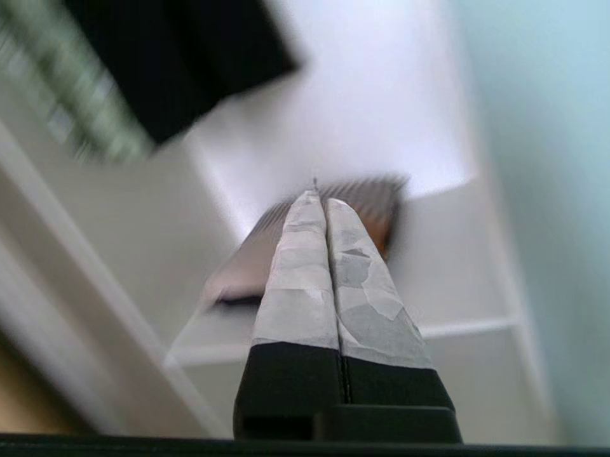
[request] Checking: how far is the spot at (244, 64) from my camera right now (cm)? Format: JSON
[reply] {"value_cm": 82.4}
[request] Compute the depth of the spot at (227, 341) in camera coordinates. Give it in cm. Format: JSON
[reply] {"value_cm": 88.2}
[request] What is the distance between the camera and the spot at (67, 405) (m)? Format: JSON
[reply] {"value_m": 0.849}
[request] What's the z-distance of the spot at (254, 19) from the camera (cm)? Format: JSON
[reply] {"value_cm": 80.3}
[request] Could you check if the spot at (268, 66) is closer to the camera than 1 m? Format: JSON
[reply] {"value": true}
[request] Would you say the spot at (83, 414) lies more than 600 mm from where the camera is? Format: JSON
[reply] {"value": true}
